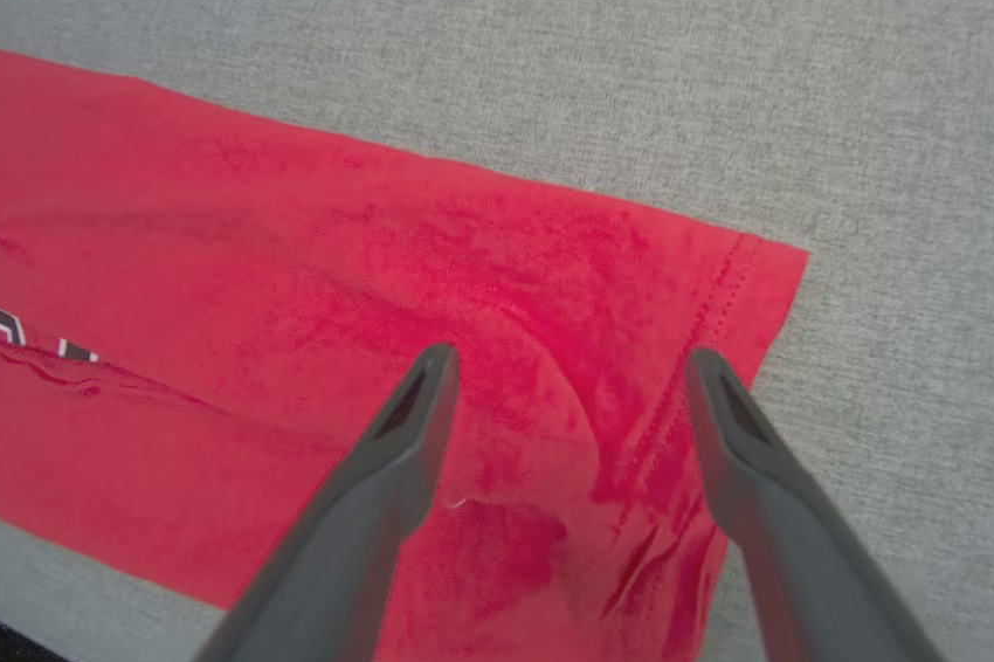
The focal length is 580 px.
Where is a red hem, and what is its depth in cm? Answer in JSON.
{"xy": [643, 358], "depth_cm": 14.8}
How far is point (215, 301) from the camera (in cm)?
17.4
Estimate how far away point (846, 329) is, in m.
0.142
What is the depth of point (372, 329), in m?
0.163
